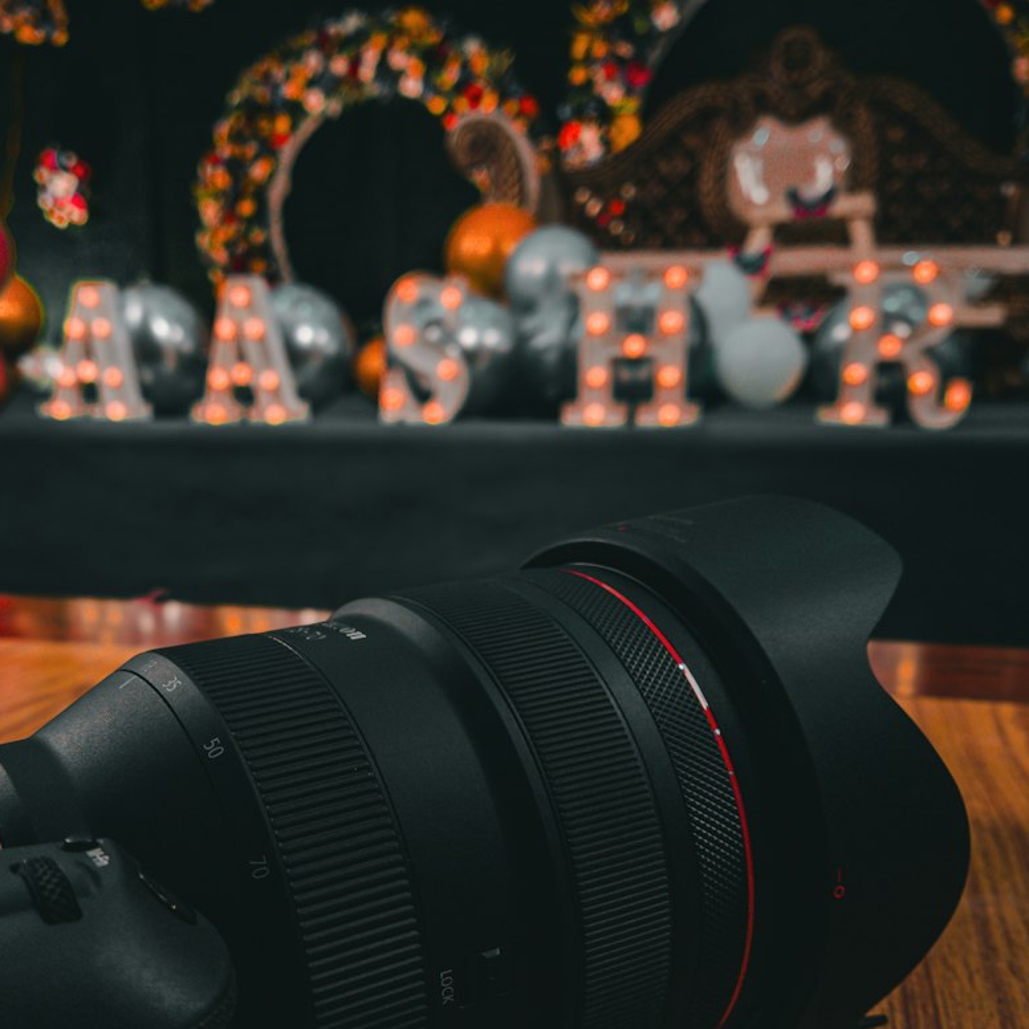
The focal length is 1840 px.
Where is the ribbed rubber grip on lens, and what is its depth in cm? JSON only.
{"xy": [330, 873], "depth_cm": 29.5}
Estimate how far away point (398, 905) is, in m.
0.298
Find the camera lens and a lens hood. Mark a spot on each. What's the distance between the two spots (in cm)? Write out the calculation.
Camera lens: pixel (529, 818), depth ≈ 30.9 cm
Lens hood: pixel (810, 726), depth ≈ 31.0 cm
Gap across the image ≈ 5.0 cm
Depth gap = 31.0 - 30.9 = 0.1 cm
Straight-line distance = √(gap across the image² + depth gap²) = √(5.0² + 0.1²) = 5.0 cm
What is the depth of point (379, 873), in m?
0.297
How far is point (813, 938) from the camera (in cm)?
31.3
